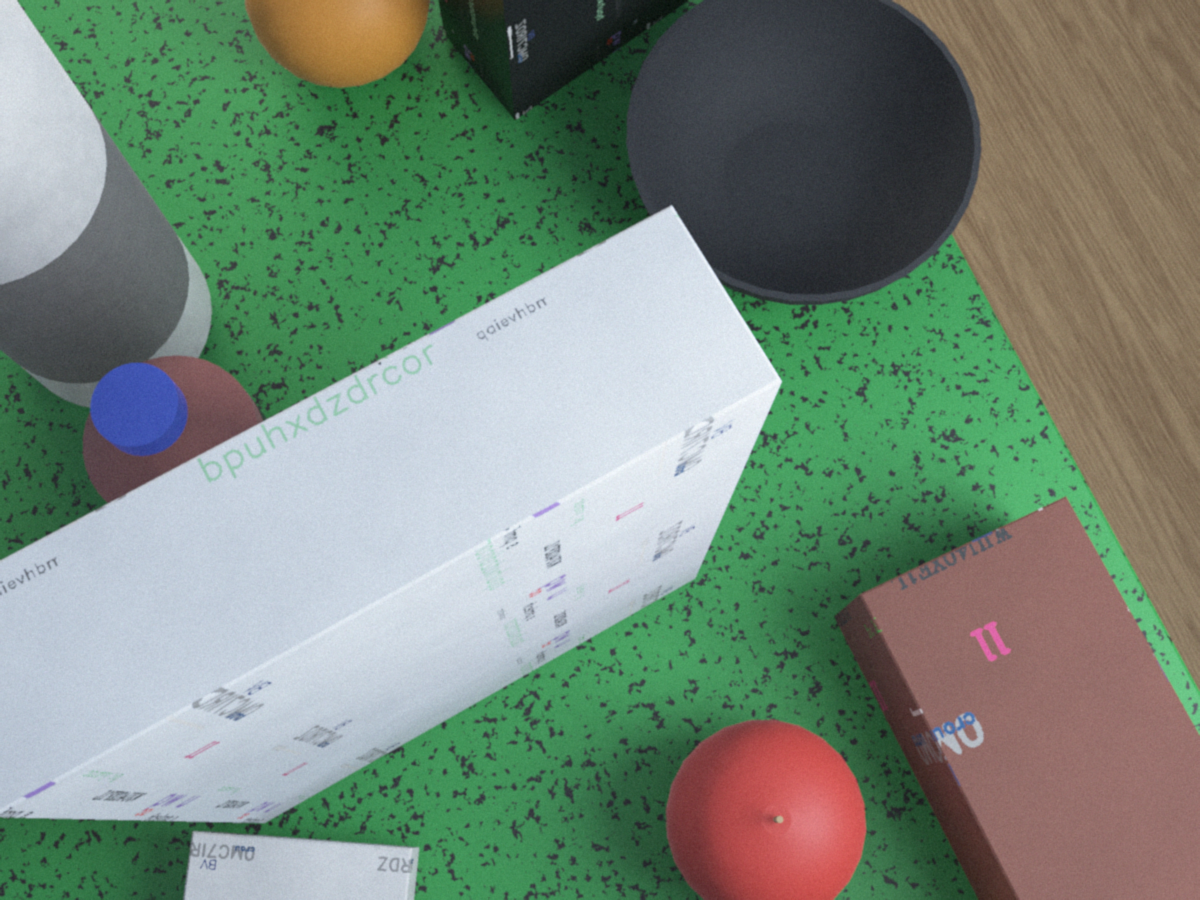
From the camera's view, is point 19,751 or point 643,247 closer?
point 19,751

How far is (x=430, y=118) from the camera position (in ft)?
2.324

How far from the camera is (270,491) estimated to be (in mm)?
358

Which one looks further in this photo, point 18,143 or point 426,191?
point 426,191

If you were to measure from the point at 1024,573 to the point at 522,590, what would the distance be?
0.243 m

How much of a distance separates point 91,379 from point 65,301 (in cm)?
8.2

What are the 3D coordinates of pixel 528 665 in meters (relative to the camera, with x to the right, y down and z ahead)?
(-0.030, 0.089, 0.619)

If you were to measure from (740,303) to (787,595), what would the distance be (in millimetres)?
136

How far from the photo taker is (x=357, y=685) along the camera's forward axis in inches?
17.31

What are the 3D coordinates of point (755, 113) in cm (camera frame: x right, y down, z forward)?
(7.3, -15.9, 70.5)

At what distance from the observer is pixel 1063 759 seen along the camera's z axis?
0.575 m

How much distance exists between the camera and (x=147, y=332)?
618 millimetres

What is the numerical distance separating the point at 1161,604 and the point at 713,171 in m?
0.876

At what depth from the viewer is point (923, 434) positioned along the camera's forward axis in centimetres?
67.2

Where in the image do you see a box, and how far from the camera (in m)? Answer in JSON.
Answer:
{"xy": [382, 547], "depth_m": 0.355}

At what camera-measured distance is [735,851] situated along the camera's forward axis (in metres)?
0.560

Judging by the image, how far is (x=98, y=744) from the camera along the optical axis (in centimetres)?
34.3

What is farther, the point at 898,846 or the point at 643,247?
the point at 898,846
